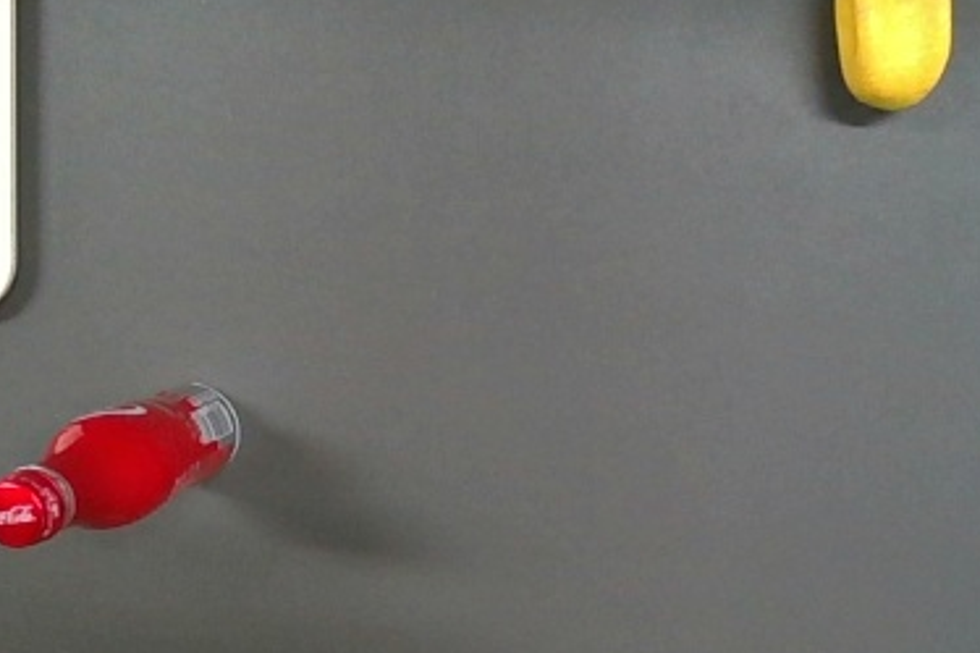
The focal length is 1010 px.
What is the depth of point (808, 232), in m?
0.506
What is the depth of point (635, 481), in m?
0.536
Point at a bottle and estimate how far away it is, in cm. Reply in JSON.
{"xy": [119, 462], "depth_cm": 42.1}
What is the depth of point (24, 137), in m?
0.521
